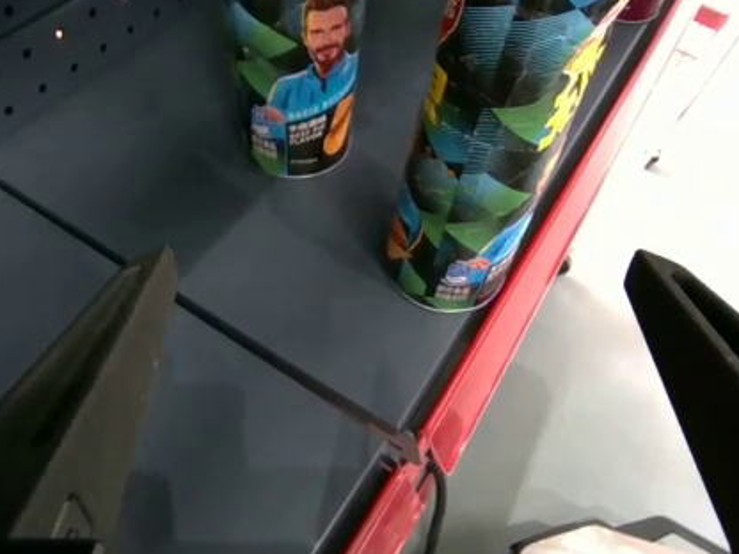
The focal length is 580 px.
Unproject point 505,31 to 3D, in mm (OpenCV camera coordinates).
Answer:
(43, -78, 191)

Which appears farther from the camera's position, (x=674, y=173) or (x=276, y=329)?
(x=674, y=173)

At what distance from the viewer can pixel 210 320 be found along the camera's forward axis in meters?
0.300

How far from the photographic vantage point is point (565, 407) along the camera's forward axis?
129.3 cm

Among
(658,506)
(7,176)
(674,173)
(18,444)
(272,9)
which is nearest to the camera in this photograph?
(18,444)

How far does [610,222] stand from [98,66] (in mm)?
1489

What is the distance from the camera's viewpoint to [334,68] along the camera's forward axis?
1.005ft

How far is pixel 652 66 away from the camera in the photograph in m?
0.462

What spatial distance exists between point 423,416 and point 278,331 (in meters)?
0.084

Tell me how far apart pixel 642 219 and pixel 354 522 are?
62.83 inches

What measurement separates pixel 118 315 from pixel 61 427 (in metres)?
0.026

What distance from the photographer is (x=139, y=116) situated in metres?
0.376

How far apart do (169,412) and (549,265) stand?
231 mm

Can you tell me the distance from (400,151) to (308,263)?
10.1cm

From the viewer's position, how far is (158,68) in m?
0.403

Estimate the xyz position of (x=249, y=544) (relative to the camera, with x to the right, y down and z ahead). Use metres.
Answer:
(-0.050, 0.111, 0.241)

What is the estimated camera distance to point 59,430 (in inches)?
3.03

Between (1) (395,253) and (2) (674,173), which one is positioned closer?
(1) (395,253)

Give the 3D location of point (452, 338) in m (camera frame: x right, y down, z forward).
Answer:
(0.042, 0.032, 0.304)

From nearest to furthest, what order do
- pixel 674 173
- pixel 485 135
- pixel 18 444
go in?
pixel 18 444 → pixel 485 135 → pixel 674 173

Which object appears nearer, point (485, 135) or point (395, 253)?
point (485, 135)

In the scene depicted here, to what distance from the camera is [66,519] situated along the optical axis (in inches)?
3.01

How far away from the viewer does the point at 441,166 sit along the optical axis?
0.247m
